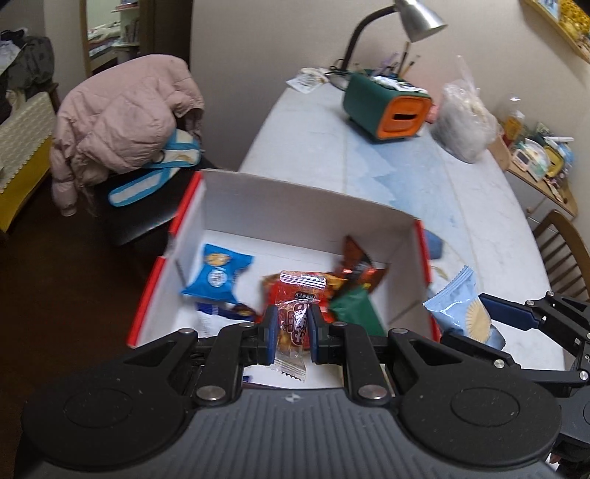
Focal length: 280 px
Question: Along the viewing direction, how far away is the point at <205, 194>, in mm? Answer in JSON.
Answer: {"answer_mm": 330}

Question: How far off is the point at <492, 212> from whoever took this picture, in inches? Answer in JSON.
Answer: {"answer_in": 22.6}

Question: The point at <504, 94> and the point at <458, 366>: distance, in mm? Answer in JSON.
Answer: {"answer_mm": 1292}

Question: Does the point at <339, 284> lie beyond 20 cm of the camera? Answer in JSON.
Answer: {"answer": true}

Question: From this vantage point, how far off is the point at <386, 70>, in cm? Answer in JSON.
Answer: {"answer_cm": 55.3}

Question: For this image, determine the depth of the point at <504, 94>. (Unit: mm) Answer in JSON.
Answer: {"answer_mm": 767}

